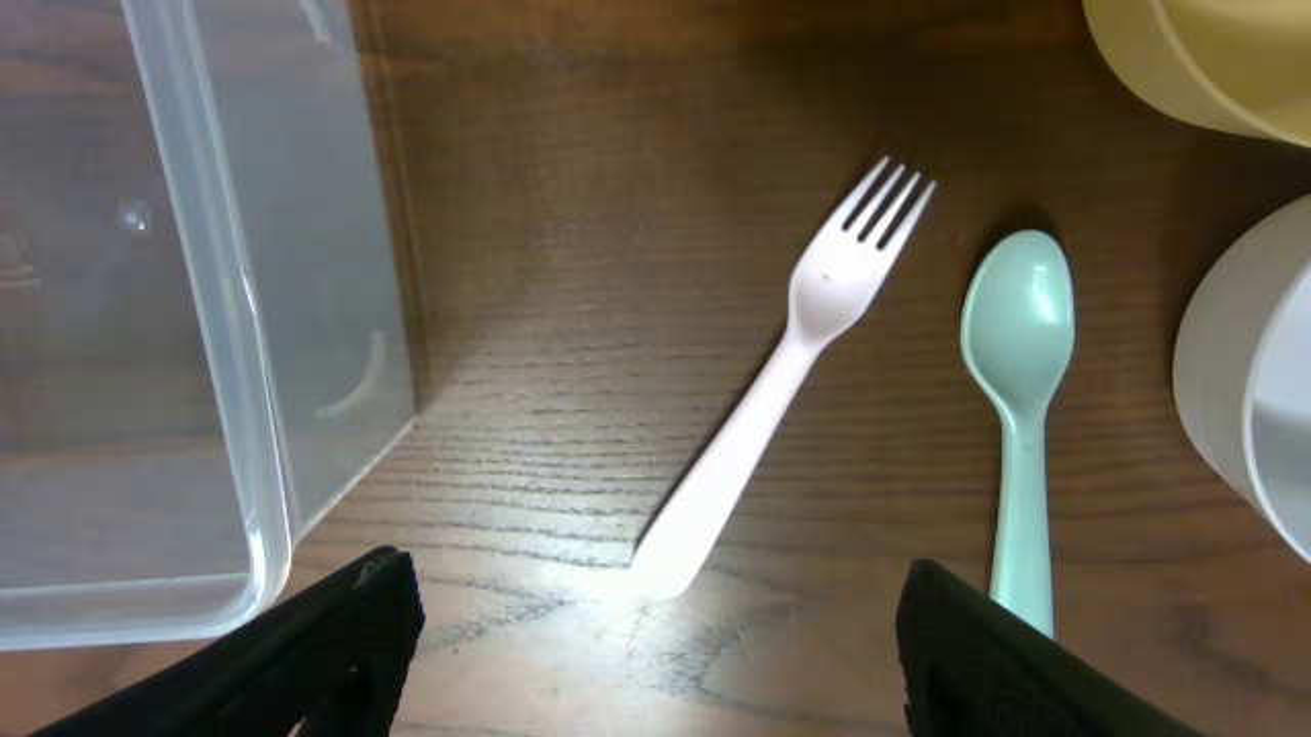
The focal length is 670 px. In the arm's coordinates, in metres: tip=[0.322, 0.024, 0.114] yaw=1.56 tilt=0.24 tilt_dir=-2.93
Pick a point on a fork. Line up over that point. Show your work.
Fork: pixel (849, 256)
Spot straight below the gripper: (672, 397)
Gap right in the picture ≈ 0.054 m
Gap up in the picture ≈ 0.047 m
Picture right, in the arm's axes = (cos(yaw), sin(yaw)) = (cos(1.56), sin(1.56)) = (0.011, 1.000)
Picture up, in the arm's axes = (-sin(yaw), cos(yaw)) = (-1.000, 0.011)
Move = gap right × picture right + gap up × picture up = 0.054 × (0.011, 1.000) + 0.047 × (-1.000, 0.011) = (-0.046, 0.055) m
Goal = tip + move = (0.322, 0.024) + (-0.046, 0.055) = (0.276, 0.079) m
Length of the move = √((-0.046)² + 0.055²) = 0.072 m
Already lined up (within 0.02 m)? 0.072 ≥ 0.02, so no
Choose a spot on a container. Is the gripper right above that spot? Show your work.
Container: pixel (197, 195)
Spot straight below the gripper: (672, 397)
Gap right in the picture ≈ -0.078 m
Gap up in the picture ≈ 0.059 m
Picture right, in the arm's axes = (cos(yaw), sin(yaw)) = (cos(1.56), sin(1.56)) = (0.011, 1.000)
Picture up, in the arm's axes = (-sin(yaw), cos(yaw)) = (-1.000, 0.011)
Move = gap right × picture right + gap up × picture up = -0.078 × (0.011, 1.000) + 0.059 × (-1.000, 0.011) = (-0.060, -0.077) m
Goal = tip + move = (0.322, 0.024) + (-0.060, -0.077) = (0.262, -0.053) m
Length of the move = √((-0.060)² + (-0.077)²) = 0.098 m
Lined up (within 0.02 m)? 0.098 ≥ 0.02, so no
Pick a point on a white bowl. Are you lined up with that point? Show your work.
White bowl: pixel (1244, 330)
Spot straight below the gripper: (672, 397)
Gap right in the picture ≈ 0.148 m
Gap up in the picture ≈ 0.030 m
Picture right, in the arm's axes = (cos(yaw), sin(yaw)) = (cos(1.56), sin(1.56)) = (0.011, 1.000)
Picture up, in the arm's axes = (-sin(yaw), cos(yaw)) = (-1.000, 0.011)
Move = gap right × picture right + gap up × picture up = 0.148 × (0.011, 1.000) + 0.030 × (-1.000, 0.011) = (-0.028, 0.148) m
Goal = tip + move = (0.322, 0.024) + (-0.028, 0.148) = (0.294, 0.172) m
Length of the move = √((-0.028)² + 0.148²) = 0.151 m
Lined up (within 0.02 m)? 0.151 ≥ 0.02, so no
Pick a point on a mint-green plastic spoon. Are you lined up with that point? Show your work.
Mint-green plastic spoon: pixel (1017, 320)
Spot straight below the gripper: (672, 397)
Gap right in the picture ≈ 0.103 m
Gap up in the picture ≈ 0.028 m
Picture right, in the arm's axes = (cos(yaw), sin(yaw)) = (cos(1.56), sin(1.56)) = (0.011, 1.000)
Picture up, in the arm's axes = (-sin(yaw), cos(yaw)) = (-1.000, 0.011)
Move = gap right × picture right + gap up × picture up = 0.103 × (0.011, 1.000) + 0.028 × (-1.000, 0.011) = (-0.027, 0.103) m
Goal = tip + move = (0.322, 0.024) + (-0.027, 0.103) = (0.295, 0.127) m
Length of the move = √((-0.027)² + 0.103²) = 0.106 m
Lined up (within 0.02 m)? 0.106 ≥ 0.02, so no
